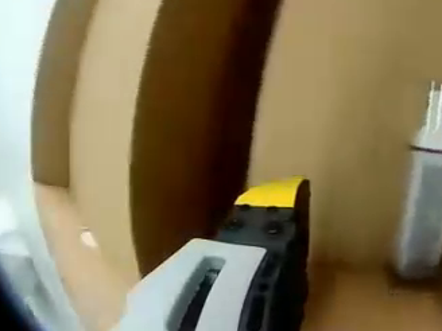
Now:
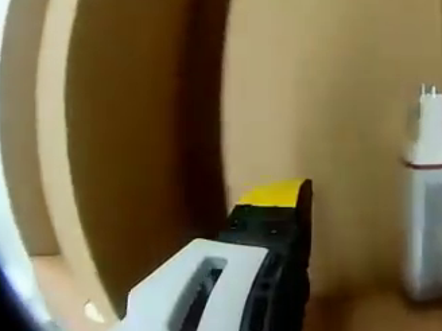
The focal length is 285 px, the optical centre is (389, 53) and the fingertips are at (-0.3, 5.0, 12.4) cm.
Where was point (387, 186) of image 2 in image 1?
[391, 168]
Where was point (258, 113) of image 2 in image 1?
[293, 93]
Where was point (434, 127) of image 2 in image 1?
[438, 118]
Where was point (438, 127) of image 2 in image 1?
out of view
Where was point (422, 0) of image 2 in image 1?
out of view
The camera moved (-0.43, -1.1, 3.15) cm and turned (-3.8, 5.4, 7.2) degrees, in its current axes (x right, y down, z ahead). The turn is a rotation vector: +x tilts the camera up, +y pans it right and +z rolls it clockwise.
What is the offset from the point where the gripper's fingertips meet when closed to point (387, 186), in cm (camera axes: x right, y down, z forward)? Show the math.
Match in image 1: (391, 168)
Lens distortion: too large to triangulate
Depth by eye ≈ 14.3 cm
Right of the camera ≈ -0.1 cm
Down from the camera ≈ 7.2 cm
From the fingertips = (right, down, depth) - fingertips = (-0.1, 7.2, 14.3) - (-0.3, 5.0, 12.4) = (0.2, 2.2, 1.9) cm
Between the fingers? no
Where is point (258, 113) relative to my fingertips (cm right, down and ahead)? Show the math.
Match in image 1: (293, 93)
Lens distortion: too large to triangulate
Depth by eye ≈ 13.1 cm
Right of the camera ≈ -6.6 cm
Down from the camera ≈ 3.0 cm
From the fingertips = (right, down, depth) - fingertips = (-6.6, 3.0, 13.1) - (-0.3, 5.0, 12.4) = (-6.3, -2.0, 0.7) cm
Between the fingers? no
